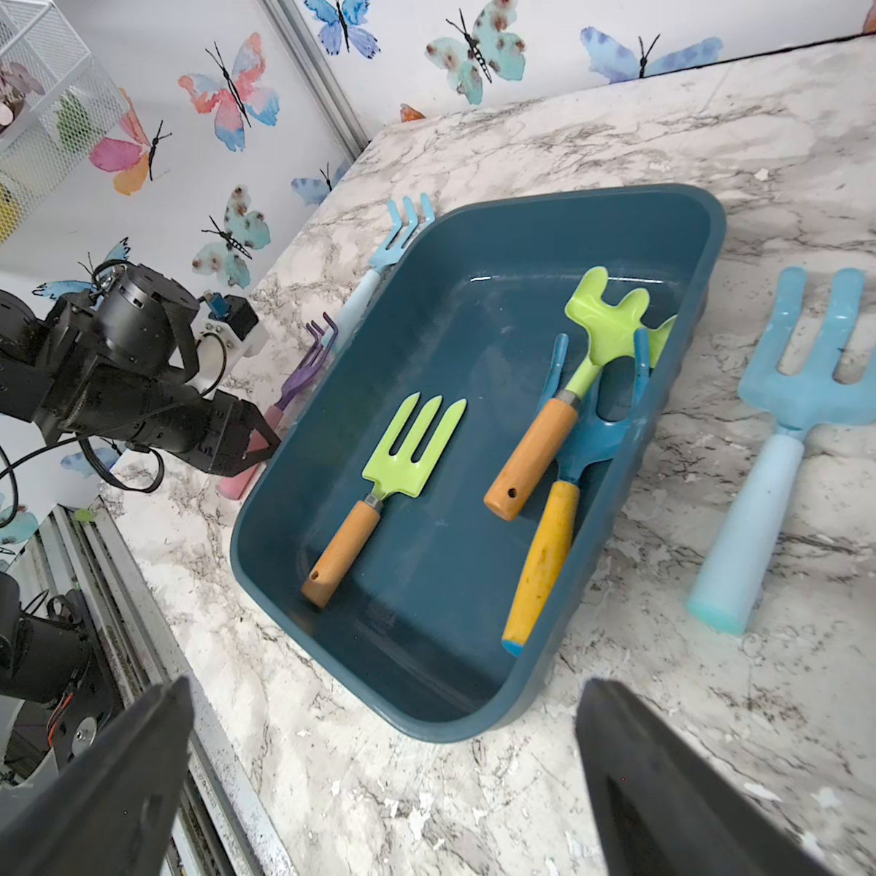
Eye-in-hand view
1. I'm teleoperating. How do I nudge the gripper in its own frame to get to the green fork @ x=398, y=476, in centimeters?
2.0 cm to the right, 11.7 cm down, 27.7 cm forward
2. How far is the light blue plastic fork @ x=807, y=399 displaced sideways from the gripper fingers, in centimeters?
23.9 cm to the right
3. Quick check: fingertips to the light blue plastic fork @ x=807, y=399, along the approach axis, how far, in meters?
0.190 m
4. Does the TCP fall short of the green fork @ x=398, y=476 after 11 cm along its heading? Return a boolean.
true
